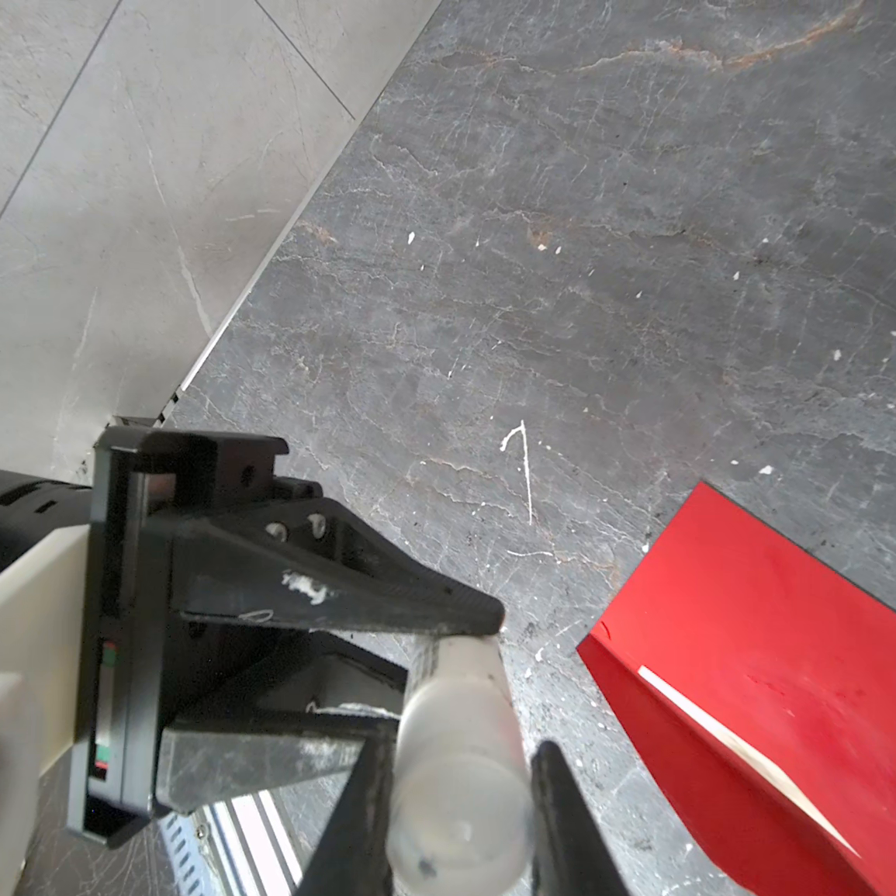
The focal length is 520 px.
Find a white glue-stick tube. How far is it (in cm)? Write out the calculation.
Location: (461, 842)
Edge pixels: (394, 771), (527, 771)
Apparent size = 527 - 394 = 133 px
Actual size ≈ 2.1 cm
Distance from the camera = focal length × actual size / apparent size = 520 × 2.1 / 133 = 8.2 cm
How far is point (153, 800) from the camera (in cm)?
13.0
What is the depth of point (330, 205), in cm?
52.4
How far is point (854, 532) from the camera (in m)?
0.269
